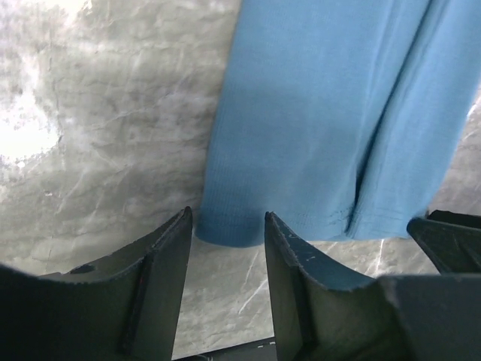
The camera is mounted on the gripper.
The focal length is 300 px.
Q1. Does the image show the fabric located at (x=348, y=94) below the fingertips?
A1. No.

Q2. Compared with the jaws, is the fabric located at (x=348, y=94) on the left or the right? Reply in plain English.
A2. For the fabric located at (x=348, y=94), it's right.

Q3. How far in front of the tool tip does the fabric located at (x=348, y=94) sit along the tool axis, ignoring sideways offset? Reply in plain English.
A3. 64 millimetres.

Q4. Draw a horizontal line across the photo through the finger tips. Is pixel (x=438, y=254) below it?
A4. Yes.

